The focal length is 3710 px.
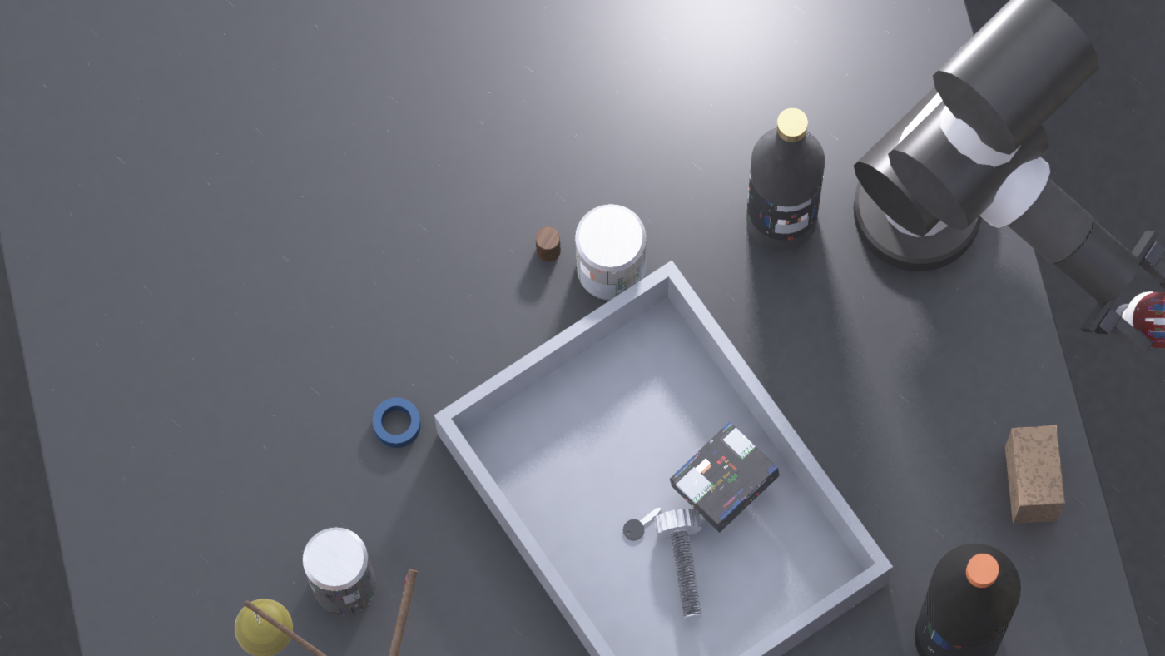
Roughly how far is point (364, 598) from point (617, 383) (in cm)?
35.8

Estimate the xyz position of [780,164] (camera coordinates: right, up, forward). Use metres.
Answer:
(0.201, 0.166, 3.775)

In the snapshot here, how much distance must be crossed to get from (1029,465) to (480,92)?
72.8cm

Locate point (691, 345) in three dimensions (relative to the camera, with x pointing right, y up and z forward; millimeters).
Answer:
(116, -18, 3953)

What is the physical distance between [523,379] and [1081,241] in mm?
647

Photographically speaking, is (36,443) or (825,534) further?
(36,443)

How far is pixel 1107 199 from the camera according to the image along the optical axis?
495.2 centimetres

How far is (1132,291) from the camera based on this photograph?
4.914m

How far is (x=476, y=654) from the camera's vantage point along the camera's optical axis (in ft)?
12.672

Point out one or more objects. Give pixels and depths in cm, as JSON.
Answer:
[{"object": "cylinder", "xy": [547, 244], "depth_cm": 394.6}, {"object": "ball", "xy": [265, 631], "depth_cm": 358.8}]

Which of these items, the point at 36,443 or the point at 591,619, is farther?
the point at 36,443

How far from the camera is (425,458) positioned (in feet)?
12.876

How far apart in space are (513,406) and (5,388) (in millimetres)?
1184

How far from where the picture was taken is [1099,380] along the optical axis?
4.879 m

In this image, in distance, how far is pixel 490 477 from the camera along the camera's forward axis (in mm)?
3840

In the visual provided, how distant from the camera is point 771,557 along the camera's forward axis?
3885mm

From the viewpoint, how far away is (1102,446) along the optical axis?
15.922 ft

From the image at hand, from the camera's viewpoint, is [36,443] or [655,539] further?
[36,443]
